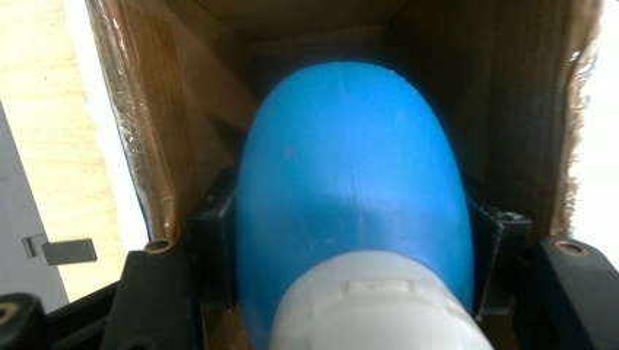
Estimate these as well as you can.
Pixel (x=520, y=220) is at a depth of 0.069m.
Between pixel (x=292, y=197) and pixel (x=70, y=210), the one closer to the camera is pixel (x=292, y=197).
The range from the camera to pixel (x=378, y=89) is 0.078m.
